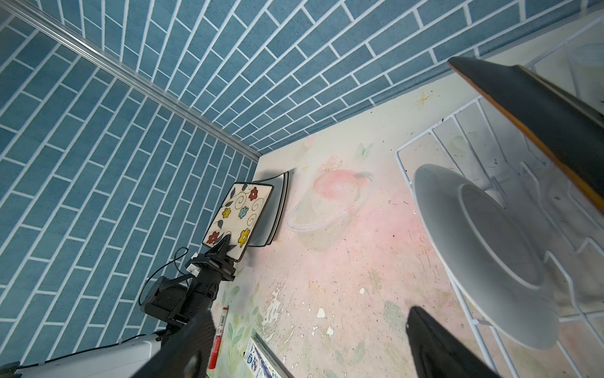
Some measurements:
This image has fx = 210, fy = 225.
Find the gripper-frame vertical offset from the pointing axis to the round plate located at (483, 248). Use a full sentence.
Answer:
The TCP, moving up or down in the gripper's frame to center on the round plate located at (483, 248), needs to go 30 mm down.
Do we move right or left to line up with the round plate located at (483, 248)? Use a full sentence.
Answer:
Measured against the claw, the round plate located at (483, 248) lies right.
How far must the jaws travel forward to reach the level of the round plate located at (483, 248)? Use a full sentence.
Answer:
In the gripper's forward direction, the gap from the tips to the round plate located at (483, 248) measures 80 mm.
